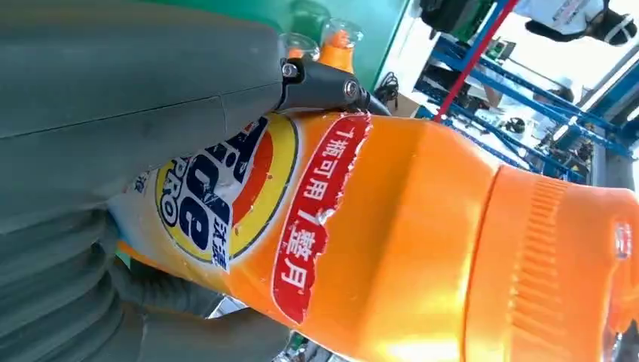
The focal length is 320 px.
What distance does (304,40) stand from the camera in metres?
0.442

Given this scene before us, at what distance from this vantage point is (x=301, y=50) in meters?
0.432
